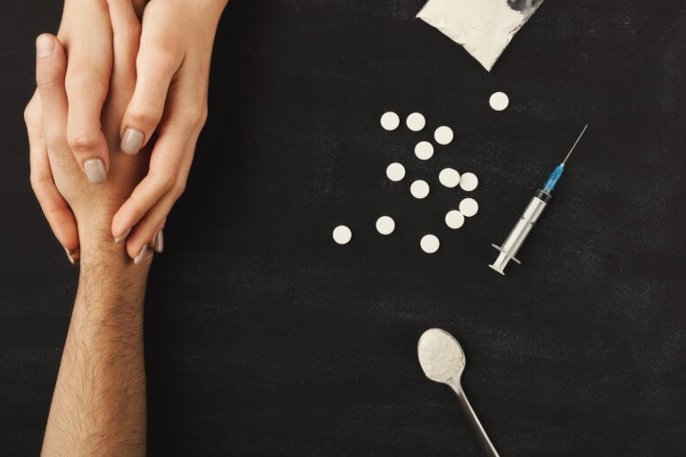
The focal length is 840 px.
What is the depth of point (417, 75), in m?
0.56
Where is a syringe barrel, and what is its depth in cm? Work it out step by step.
Pixel: (525, 223)
Edge pixels: (507, 252), (545, 192)
Size in pixels = √((545 − 507)² + (252 − 192)²) = 71 px
Actual size ≈ 4.6 cm
Depth = focal length × actual size ÷ size in pixels = 840 × 4.6 ÷ 71 = 54.4 cm
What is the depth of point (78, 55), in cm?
52.5
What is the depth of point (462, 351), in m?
0.55
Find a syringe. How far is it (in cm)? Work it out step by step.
Pixel: (529, 217)
Edge pixels: (496, 270), (587, 125)
Size in pixels = √((587 − 496)² + (270 − 125)²) = 171 px
Actual size ≈ 11.1 cm
Depth = focal length × actual size ÷ size in pixels = 840 × 11.1 ÷ 171 = 54.5 cm
